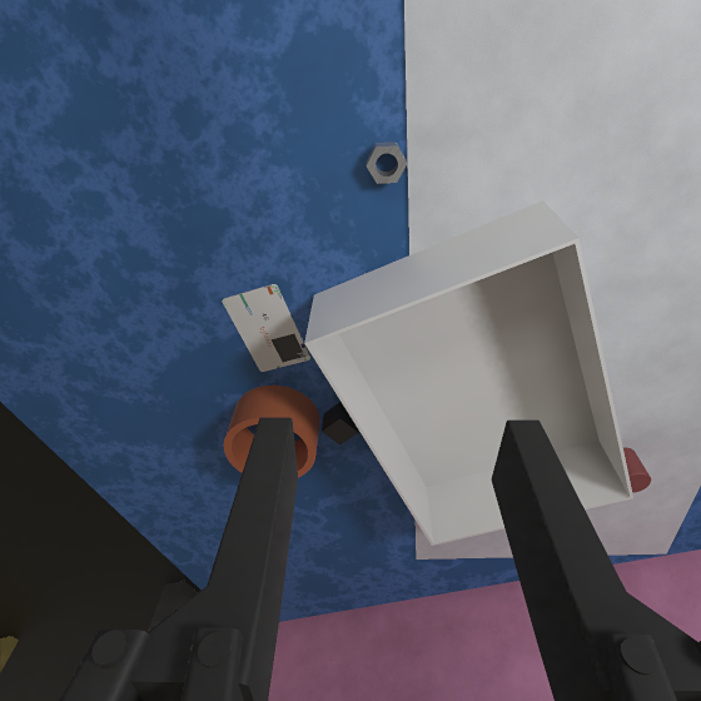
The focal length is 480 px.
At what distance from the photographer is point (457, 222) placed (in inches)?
14.88

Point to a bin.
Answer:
(473, 367)

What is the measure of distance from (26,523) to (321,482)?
1.83m

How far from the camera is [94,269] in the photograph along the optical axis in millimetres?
415

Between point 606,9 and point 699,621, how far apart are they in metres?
0.76

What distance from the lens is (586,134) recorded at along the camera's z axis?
1.110 ft

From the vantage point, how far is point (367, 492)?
574 millimetres

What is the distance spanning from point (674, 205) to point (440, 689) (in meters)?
0.72

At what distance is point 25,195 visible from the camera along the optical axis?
1.243ft

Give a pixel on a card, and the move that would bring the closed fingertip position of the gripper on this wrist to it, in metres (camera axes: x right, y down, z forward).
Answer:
[267,327], offset (-0.089, -0.046, 0.325)

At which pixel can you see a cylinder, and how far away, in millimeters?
(636, 471), 486 millimeters

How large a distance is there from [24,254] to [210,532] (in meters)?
0.41

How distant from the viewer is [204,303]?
16.95 inches

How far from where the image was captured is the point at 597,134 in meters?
0.34

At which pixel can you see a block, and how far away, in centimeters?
[338,424], 47.5 centimeters

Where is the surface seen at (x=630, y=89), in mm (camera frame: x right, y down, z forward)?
(189, -177, 322)

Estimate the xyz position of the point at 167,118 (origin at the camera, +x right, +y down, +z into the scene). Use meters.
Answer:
(-0.132, -0.168, 0.343)

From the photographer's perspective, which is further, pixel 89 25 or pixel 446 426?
pixel 446 426

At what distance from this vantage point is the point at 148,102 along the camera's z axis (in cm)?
33.7

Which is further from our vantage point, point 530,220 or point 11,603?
point 11,603

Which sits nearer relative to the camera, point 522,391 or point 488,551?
point 522,391

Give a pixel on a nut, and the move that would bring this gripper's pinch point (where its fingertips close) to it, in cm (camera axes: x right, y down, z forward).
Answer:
[394,172], offset (2.1, -15.5, 23.1)
